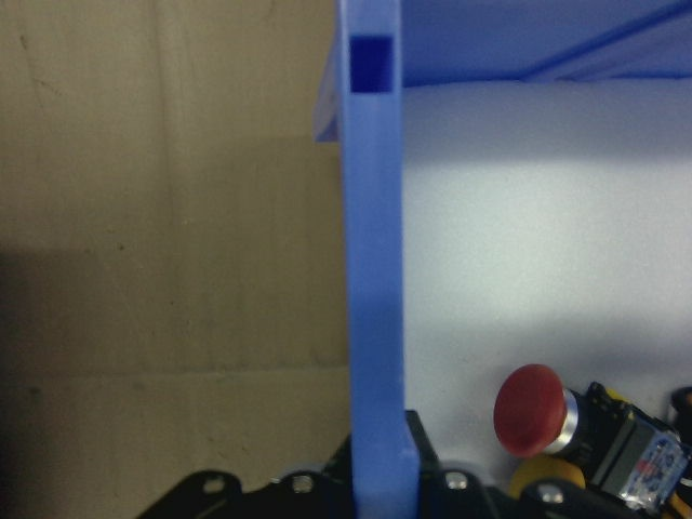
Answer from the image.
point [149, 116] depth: 11 in.
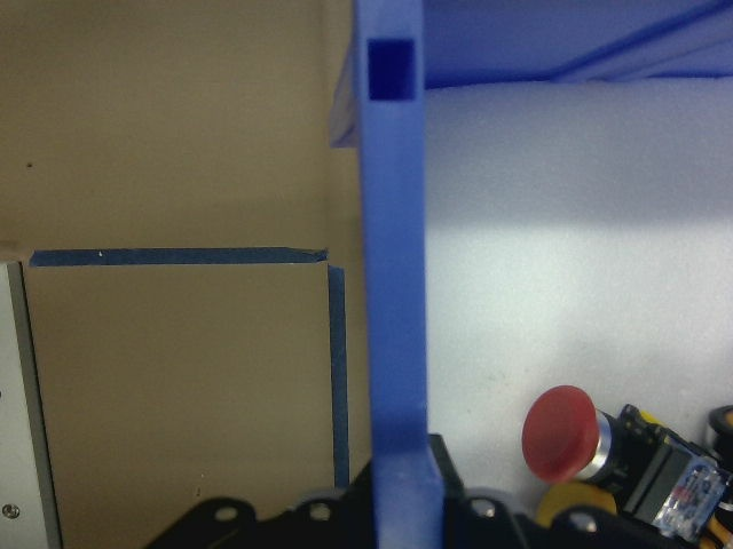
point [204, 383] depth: 13 in.
